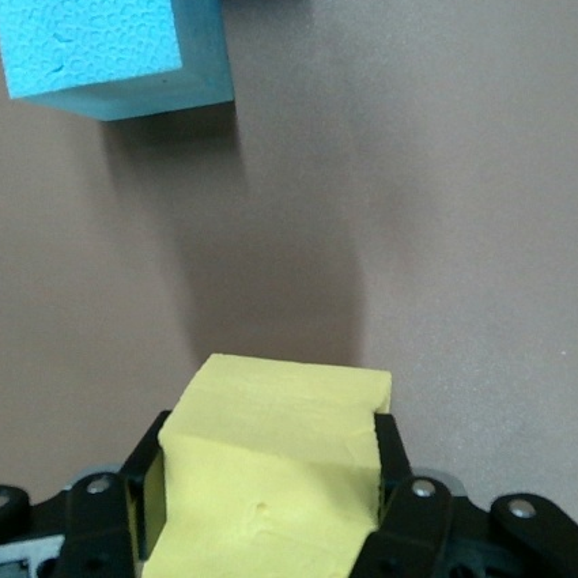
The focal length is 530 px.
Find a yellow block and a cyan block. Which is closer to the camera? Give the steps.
Yellow block: pixel (269, 442), depth ≈ 13.0 cm
Cyan block: pixel (106, 12), depth ≈ 15.9 cm
Depths: 13.0 < 15.9
Closer to the camera: yellow block
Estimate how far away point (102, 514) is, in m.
0.10
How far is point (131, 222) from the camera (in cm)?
23.1
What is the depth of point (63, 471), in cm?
25.4
